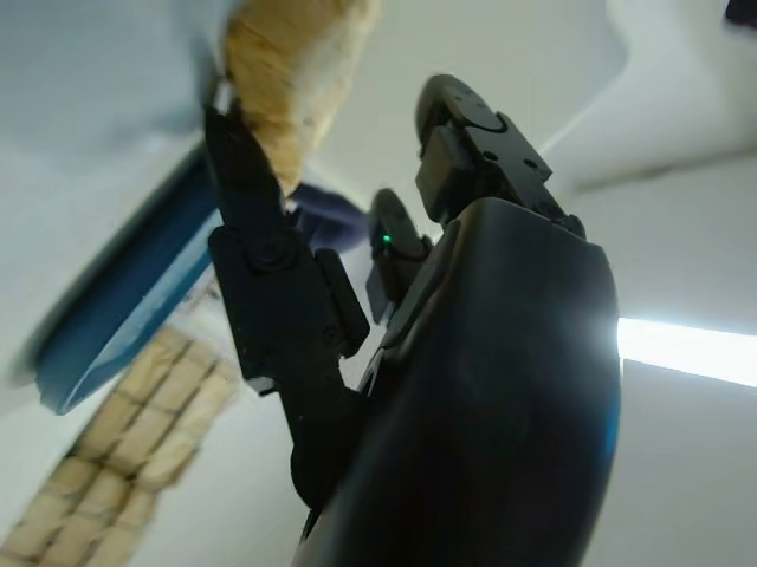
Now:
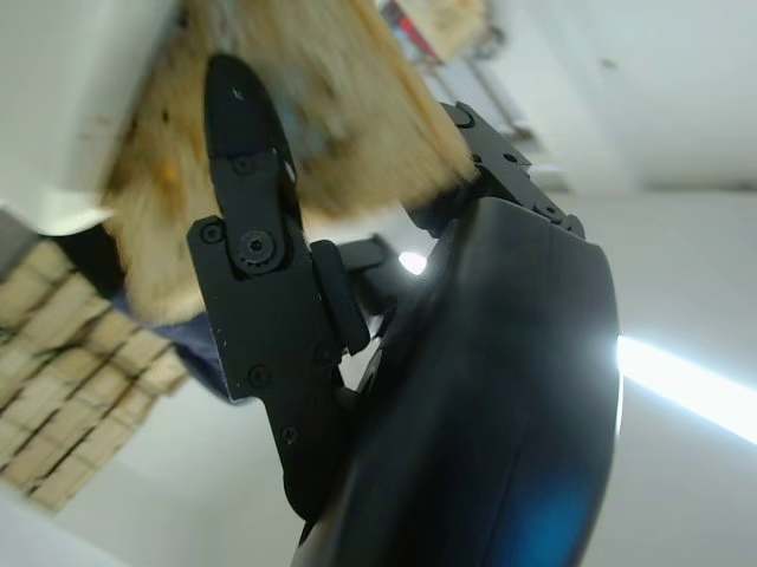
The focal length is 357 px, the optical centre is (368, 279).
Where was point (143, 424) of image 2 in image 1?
[151, 524]
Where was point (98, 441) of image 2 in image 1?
[107, 554]
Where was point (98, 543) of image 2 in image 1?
out of view
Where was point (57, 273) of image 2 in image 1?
hidden
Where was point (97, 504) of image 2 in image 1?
out of view
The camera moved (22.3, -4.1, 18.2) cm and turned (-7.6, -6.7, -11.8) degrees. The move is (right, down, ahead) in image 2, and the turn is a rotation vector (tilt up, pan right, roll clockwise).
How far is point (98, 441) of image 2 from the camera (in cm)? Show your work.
Match in image 1: (107, 554)
Lens distortion: too large to triangulate
Estimated depth ≈ 286.9 cm
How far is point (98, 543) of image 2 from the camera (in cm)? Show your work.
Match in image 1: out of view, so can't triangulate
Estimated depth ≈ 282.7 cm
